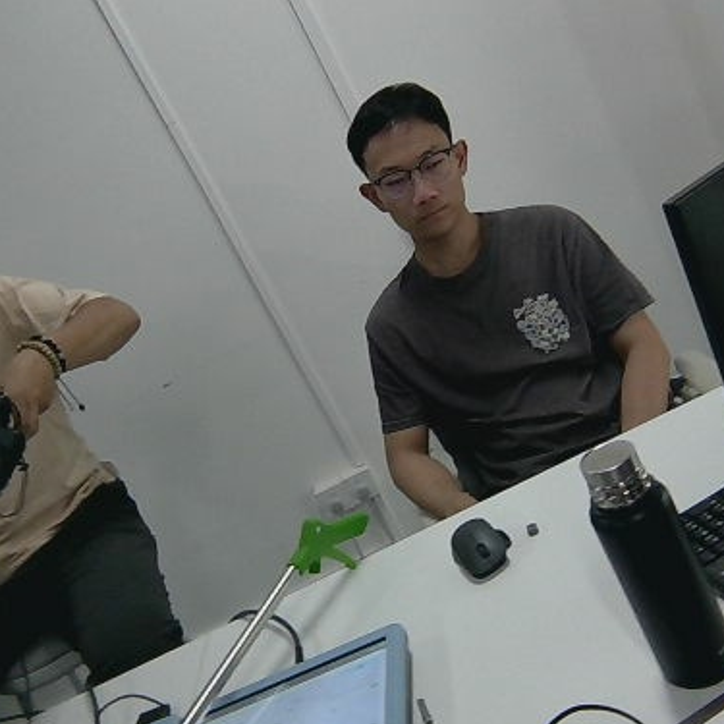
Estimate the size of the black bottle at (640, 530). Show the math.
Actual span ~ 23.0 cm
Edges: (600, 447), (713, 682)
Span in pixels = sqrt((713 - 600)**2 + (682 - 447)**2) = 261 px
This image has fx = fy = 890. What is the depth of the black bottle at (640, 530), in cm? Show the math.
Distance from the camera = focal length * actual span / span in pixels = 890 * 23.0 / 261 = 78.4 cm
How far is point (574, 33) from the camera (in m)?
2.26
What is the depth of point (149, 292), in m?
2.40
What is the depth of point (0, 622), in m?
1.60
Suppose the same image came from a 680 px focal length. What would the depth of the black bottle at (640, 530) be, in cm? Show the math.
Distance from the camera = focal length * actual span / span in pixels = 680 * 23.0 / 261 = 59.9 cm
